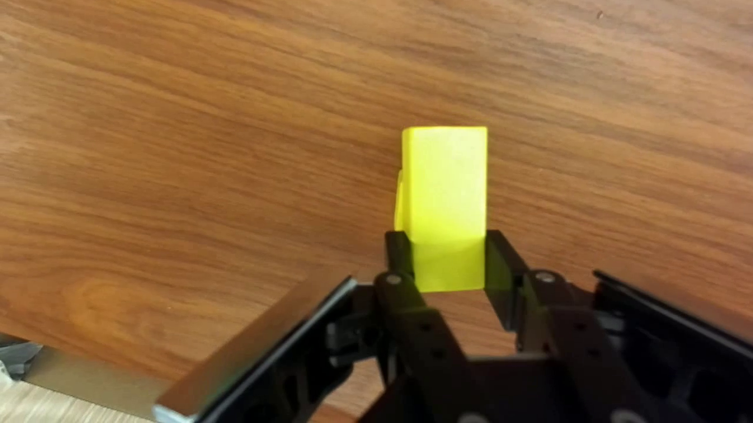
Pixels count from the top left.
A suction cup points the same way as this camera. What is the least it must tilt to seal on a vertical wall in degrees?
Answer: 75
